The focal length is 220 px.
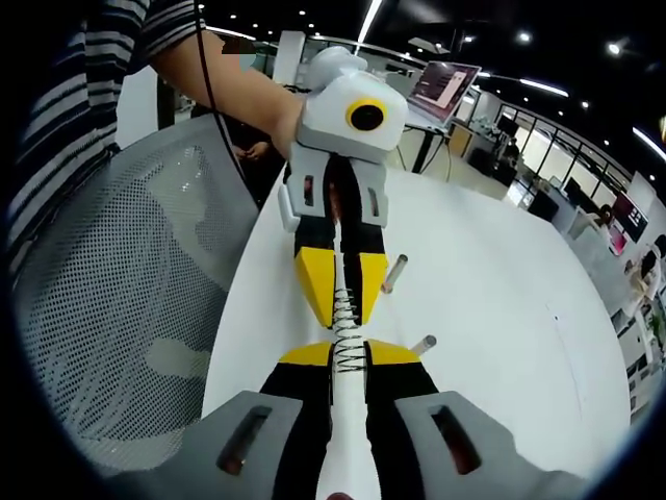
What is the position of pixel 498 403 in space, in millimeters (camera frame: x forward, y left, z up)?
(164, -190, -190)

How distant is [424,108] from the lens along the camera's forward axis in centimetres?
61.5

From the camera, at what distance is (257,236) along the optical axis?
11.67 inches

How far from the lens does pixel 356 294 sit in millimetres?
139

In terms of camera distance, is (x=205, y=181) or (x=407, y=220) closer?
(x=205, y=181)

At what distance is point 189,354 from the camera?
0.555 feet

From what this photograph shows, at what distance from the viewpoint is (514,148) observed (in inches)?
140.48

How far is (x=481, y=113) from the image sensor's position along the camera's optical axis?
416.5cm

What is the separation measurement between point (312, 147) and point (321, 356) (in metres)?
0.143

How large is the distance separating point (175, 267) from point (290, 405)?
0.202 m

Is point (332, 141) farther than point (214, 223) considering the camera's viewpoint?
No

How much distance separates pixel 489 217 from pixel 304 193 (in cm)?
58.7

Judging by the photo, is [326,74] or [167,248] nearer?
[326,74]

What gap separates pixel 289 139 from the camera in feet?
0.590

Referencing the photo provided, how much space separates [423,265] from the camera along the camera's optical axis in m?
0.320

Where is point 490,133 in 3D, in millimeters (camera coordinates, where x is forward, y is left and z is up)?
(3717, -3402, 2594)

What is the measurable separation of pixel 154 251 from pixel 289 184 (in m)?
0.151
